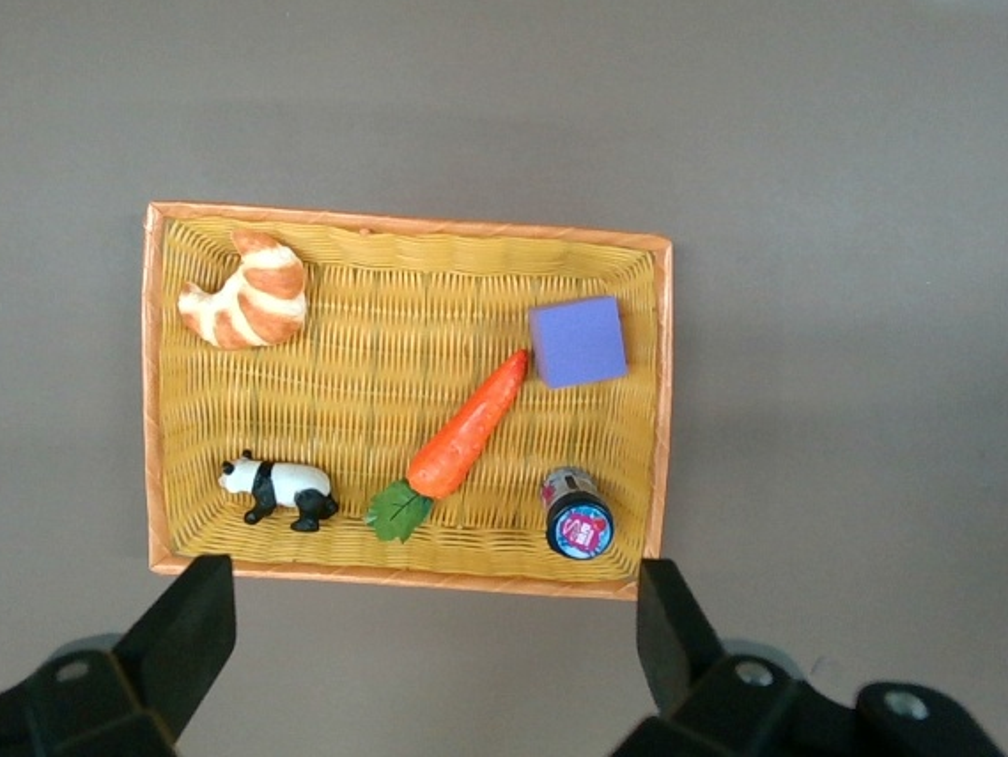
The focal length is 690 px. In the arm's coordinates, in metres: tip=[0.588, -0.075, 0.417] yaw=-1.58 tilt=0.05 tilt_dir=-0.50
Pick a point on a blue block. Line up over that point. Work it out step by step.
Blue block: at (576, 335)
Spot straight below the gripper: (456, 391)
Error right in the picture ≈ 0.092 m
Error up in the picture ≈ 0.048 m
Picture right, in the arm's axes = (cos(yaw), sin(yaw)) = (cos(-1.58), sin(-1.58)) = (-0.009, -1.000)
Picture up, in the arm's axes = (-sin(yaw), cos(yaw)) = (1.000, -0.009)
Move = error right × picture right + error up × picture up = 0.092 × (-0.009, -1.000) + 0.048 × (1.000, -0.009) = (0.047, -0.092) m
New position = tip + move = (0.588, -0.075) + (0.047, -0.092) = (0.635, -0.167) m
Length of the move = √(0.047² + (-0.092)²) = 0.103 m
Lined up before the move (within 0.02 m)? 0.103 ≥ 0.02, so no
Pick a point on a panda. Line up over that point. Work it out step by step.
Panda: at (279, 483)
Spot straight below the gripper: (456, 391)
Error right in the picture ≈ -0.142 m
Error up in the picture ≈ -0.067 m
Picture right, in the arm's axes = (cos(yaw), sin(yaw)) = (cos(-1.58), sin(-1.58)) = (-0.009, -1.000)
Picture up, in the arm's axes = (-sin(yaw), cos(yaw)) = (1.000, -0.009)
Move = error right × picture right + error up × picture up = -0.142 × (-0.009, -1.000) + (-0.067) × (1.000, -0.009) = (-0.066, 0.143) m
New position = tip + move = (0.588, -0.075) + (-0.066, 0.143) = (0.522, 0.068) m
Length of the move = √((-0.066)² + 0.143²) = 0.157 m
Lined up before the move (within 0.02 m)? 0.157 ≥ 0.02, so no
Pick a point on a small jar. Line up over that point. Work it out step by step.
Small jar: at (581, 522)
Spot straight below the gripper: (456, 391)
Error right in the picture ≈ 0.091 m
Error up in the picture ≈ -0.086 m
Picture right, in the arm's axes = (cos(yaw), sin(yaw)) = (cos(-1.58), sin(-1.58)) = (-0.009, -1.000)
Picture up, in the arm's axes = (-sin(yaw), cos(yaw)) = (1.000, -0.009)
Move = error right × picture right + error up × picture up = 0.091 × (-0.009, -1.000) + (-0.086) × (1.000, -0.009) = (-0.087, -0.090) m
New position = tip + move = (0.588, -0.075) + (-0.087, -0.090) = (0.501, -0.165) m
Length of the move = √((-0.087)² + (-0.090)²) = 0.125 m
Lined up before the move (within 0.02 m)? 0.125 ≥ 0.02, so no
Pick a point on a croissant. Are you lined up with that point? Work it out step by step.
Croissant: at (257, 309)
Spot straight below the gripper: (456, 391)
Error right in the picture ≈ -0.149 m
Error up in the picture ≈ 0.072 m
Picture right, in the arm's axes = (cos(yaw), sin(yaw)) = (cos(-1.58), sin(-1.58)) = (-0.009, -1.000)
Picture up, in the arm's axes = (-sin(yaw), cos(yaw)) = (1.000, -0.009)
Move = error right × picture right + error up × picture up = -0.149 × (-0.009, -1.000) + 0.072 × (1.000, -0.009) = (0.073, 0.148) m
New position = tip + move = (0.588, -0.075) + (0.073, 0.148) = (0.661, 0.073) m
Length of the move = √(0.073² + 0.148²) = 0.165 m
Lined up (within 0.02 m)? 0.165 ≥ 0.02, so no
